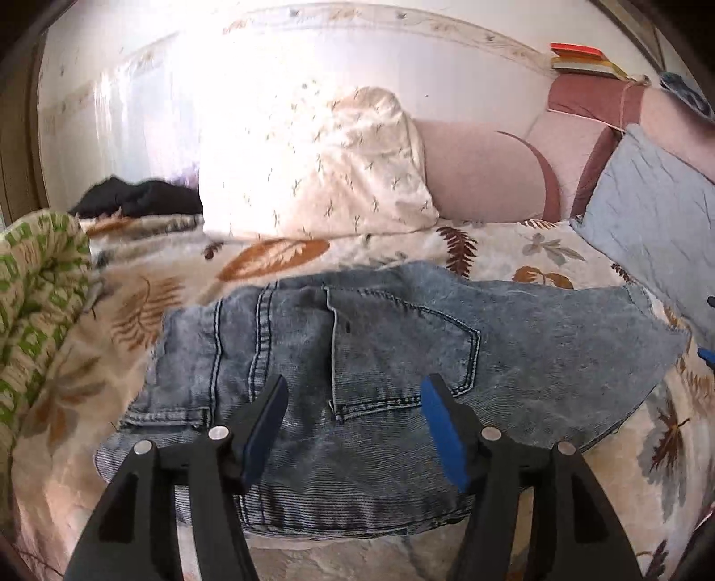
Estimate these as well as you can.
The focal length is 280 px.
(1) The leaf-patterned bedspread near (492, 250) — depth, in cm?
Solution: 37.8
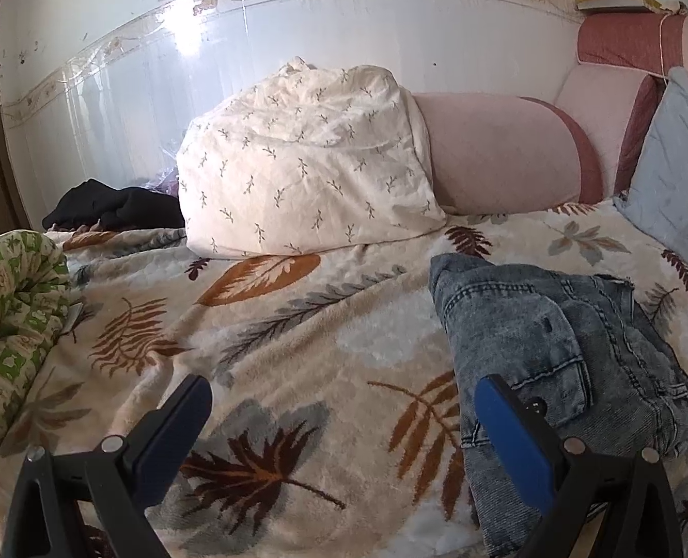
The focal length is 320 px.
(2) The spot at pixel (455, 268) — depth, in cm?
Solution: 24.8
